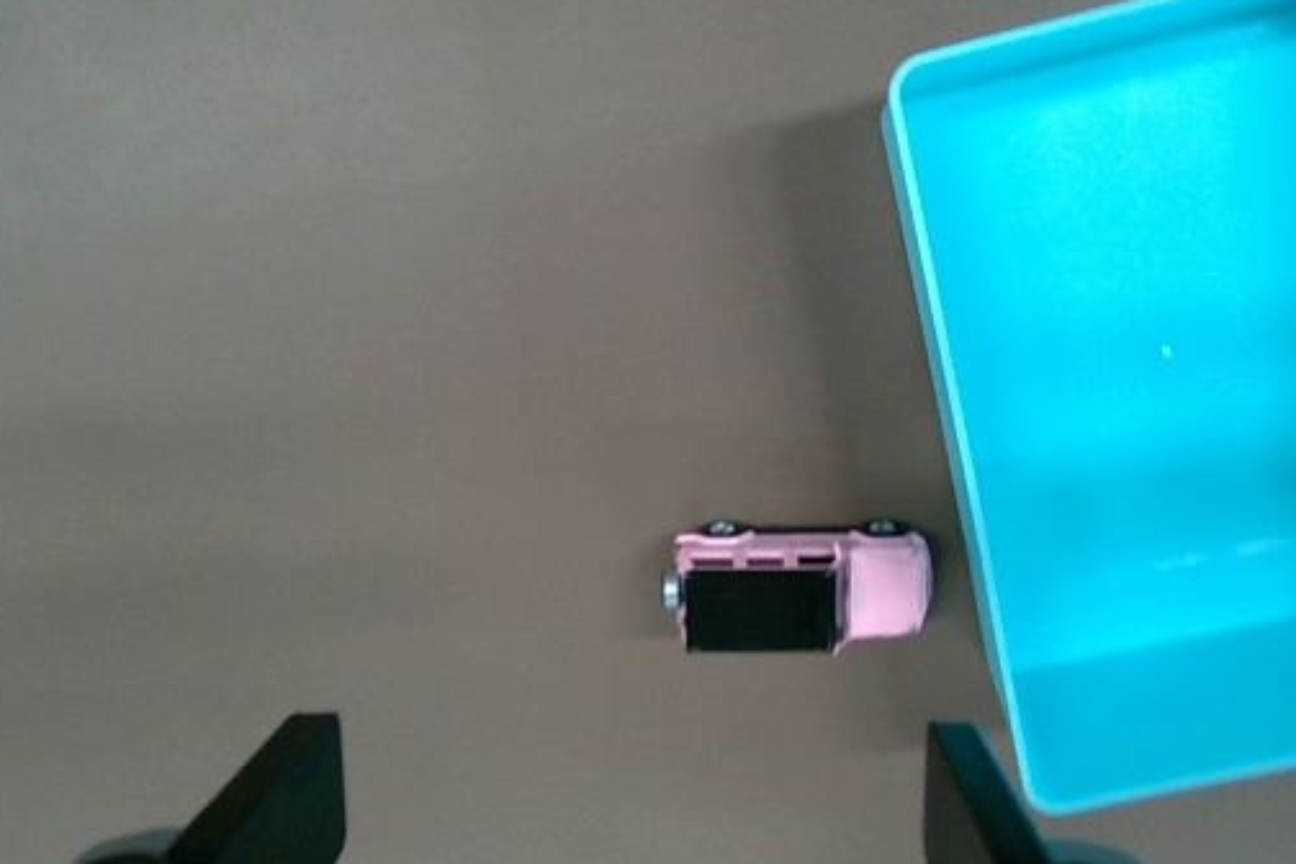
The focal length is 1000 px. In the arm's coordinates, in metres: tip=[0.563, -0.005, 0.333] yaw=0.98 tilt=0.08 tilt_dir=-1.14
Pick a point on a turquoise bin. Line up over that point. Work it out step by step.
Turquoise bin: at (1212, 219)
Going straight down, the gripper lands at: (708, 374)
Error right in the picture ~ 0.239 m
Error up in the picture ~ 0.074 m
Picture right, in the arm's axes = (cos(yaw), sin(yaw)) = (cos(0.98), sin(0.98)) = (0.557, 0.830)
Picture up, in the arm's axes = (-sin(yaw), cos(yaw)) = (-0.830, 0.557)
Move = error right * picture right + error up * picture up = 0.239 * (0.557, 0.830) + 0.074 * (-0.830, 0.557) = (0.072, 0.240) m
Goal = tip + move = (0.563, -0.005) + (0.072, 0.240) = (0.635, 0.235) m
Length of the move = sqrt(0.072**2 + 0.240**2) = 0.251 m
Lined up to begin with (within 0.02 m)? 0.251 >= 0.02, so no
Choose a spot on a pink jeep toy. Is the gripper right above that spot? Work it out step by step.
Pink jeep toy: at (744, 587)
Going straight down, the gripper lands at: (708, 374)
Error right in the picture ~ 0.017 m
Error up in the picture ~ -0.094 m
Picture right, in the arm's axes = (cos(yaw), sin(yaw)) = (cos(0.98), sin(0.98)) = (0.557, 0.830)
Picture up, in the arm's axes = (-sin(yaw), cos(yaw)) = (-0.830, 0.557)
Move = error right * picture right + error up * picture up = 0.017 * (0.557, 0.830) + (-0.094) * (-0.830, 0.557) = (0.087, -0.038) m
Goal = tip + move = (0.563, -0.005) + (0.087, -0.038) = (0.650, -0.043) m
Length of the move = sqrt(0.087**2 + (-0.038)**2) = 0.095 m
Lined up (within 0.02 m)? 0.095 >= 0.02, so no
